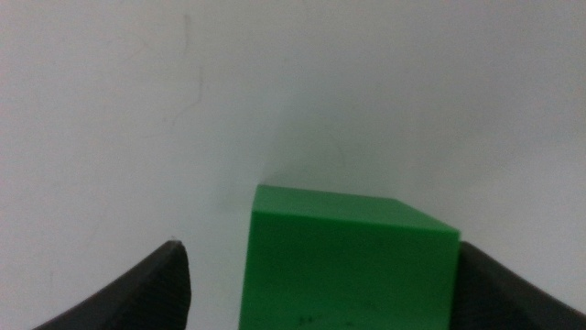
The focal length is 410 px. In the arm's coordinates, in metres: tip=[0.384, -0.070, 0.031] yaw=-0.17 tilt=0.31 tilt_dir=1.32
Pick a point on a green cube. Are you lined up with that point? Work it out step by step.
Green cube: pixel (348, 261)
Going straight down, the gripper lands at: (316, 274)
Offset right in the image ≈ 0.006 m
Offset up in the image ≈ 0.008 m
Image right, in the arm's axes = (cos(yaw), sin(yaw)) = (cos(-0.17), sin(-0.17)) = (0.986, -0.169)
Image up, in the arm's axes = (-sin(yaw), cos(yaw)) = (0.169, 0.986)
Move = offset right × image right + offset up × image up = 0.006 × (0.986, -0.169) + 0.008 × (0.169, 0.986) = (0.007, 0.007) m
New position = tip + move = (0.384, -0.070) + (0.007, 0.007) = (0.391, -0.063) m
Length of the move = √(0.007² + 0.007²) = 0.010 m
Lined up (within 0.02 m)? 0.010 < 0.02, so yes
